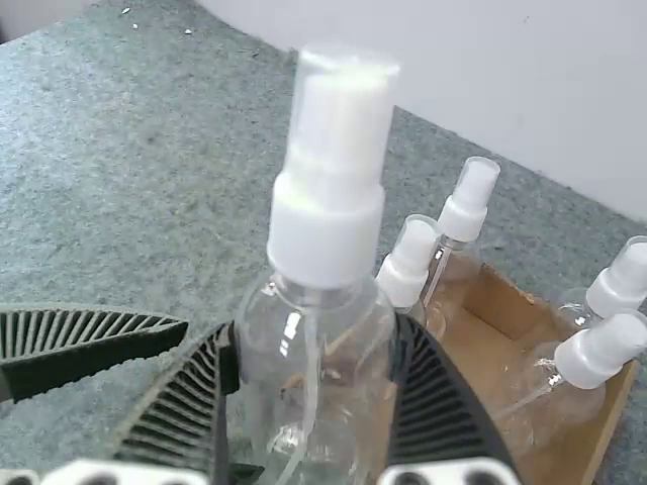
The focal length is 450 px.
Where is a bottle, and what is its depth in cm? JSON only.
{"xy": [549, 393], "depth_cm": 26.9}
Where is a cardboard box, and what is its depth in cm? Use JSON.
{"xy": [501, 318], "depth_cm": 37.5}
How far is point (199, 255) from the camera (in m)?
0.400
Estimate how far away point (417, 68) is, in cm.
52.7
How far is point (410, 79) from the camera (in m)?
0.540
